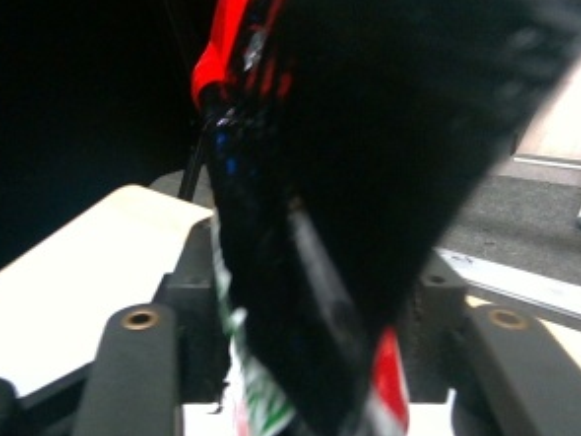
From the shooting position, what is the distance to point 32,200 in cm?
106.3

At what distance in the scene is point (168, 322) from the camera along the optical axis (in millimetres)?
69

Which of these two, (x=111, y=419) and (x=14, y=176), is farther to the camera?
(x=14, y=176)

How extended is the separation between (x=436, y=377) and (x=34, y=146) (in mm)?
1185

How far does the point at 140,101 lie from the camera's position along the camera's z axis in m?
1.25

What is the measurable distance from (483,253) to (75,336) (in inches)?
42.20

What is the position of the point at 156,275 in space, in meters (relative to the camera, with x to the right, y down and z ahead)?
(-0.118, 0.050, 0.368)

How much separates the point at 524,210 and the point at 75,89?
50.12 inches

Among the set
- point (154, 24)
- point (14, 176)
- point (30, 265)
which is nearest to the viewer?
point (30, 265)

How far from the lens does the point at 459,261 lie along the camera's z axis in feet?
3.76

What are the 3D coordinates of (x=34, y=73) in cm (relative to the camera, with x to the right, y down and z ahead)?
(-61.8, -34.8, 99.2)

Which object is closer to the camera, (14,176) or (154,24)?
(14,176)

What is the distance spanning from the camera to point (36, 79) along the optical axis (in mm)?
1001

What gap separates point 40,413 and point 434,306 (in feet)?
0.22

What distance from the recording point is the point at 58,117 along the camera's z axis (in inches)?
41.95

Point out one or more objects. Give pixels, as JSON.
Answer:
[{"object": "bag", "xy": [308, 233]}]

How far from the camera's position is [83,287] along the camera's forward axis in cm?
37.0

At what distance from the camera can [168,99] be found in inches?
52.50
